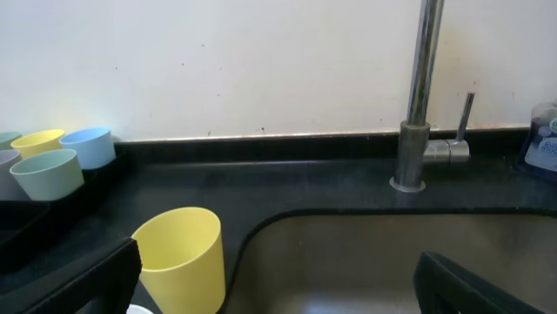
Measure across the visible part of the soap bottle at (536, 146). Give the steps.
Real size ≈ 10.2 cm
Opposite edges: (536, 105), (536, 175)
Apparent size = 175 - 105 = 70 px
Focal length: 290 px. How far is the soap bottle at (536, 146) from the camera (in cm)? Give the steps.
Distance = focal length * real size / apparent size = 290 * 10.2 / 70 = 42.3 cm
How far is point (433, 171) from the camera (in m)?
0.441
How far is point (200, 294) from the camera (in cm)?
22.6
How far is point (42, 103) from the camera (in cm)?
52.1
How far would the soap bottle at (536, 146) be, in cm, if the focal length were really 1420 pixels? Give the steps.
Distance = focal length * real size / apparent size = 1420 * 10.2 / 70 = 206.9 cm
